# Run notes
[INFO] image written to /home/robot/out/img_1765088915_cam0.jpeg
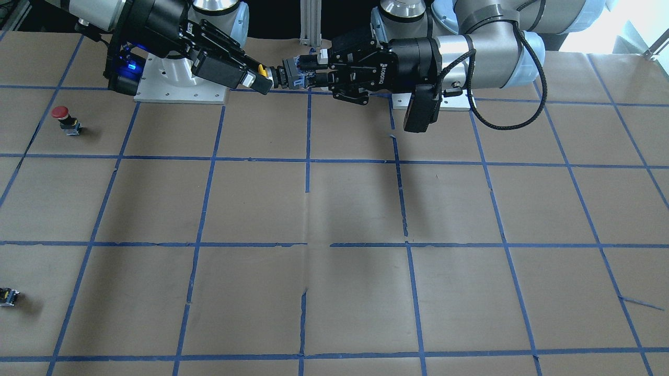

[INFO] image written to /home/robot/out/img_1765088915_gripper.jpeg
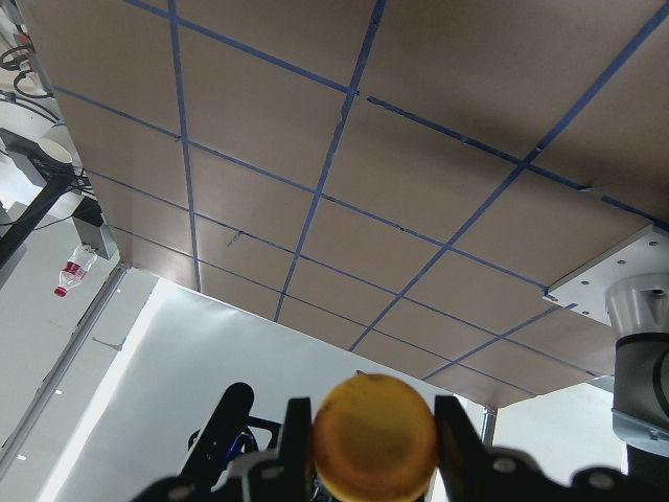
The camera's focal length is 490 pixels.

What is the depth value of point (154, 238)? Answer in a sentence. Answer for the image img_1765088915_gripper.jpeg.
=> I'd estimate 120 centimeters.
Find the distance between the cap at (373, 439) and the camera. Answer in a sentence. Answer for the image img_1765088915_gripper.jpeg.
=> It's roughly 14 centimeters from the lens.
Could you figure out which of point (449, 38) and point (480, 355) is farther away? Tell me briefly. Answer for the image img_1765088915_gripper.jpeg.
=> Probably point (480, 355).
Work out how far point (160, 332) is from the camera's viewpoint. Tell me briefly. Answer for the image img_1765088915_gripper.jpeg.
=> Depth: 235 centimeters.
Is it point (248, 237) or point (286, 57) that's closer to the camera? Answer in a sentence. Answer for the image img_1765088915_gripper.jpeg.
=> Point (286, 57) is nearer.
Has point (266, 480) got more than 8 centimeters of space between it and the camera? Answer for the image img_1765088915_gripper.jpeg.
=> Yes.
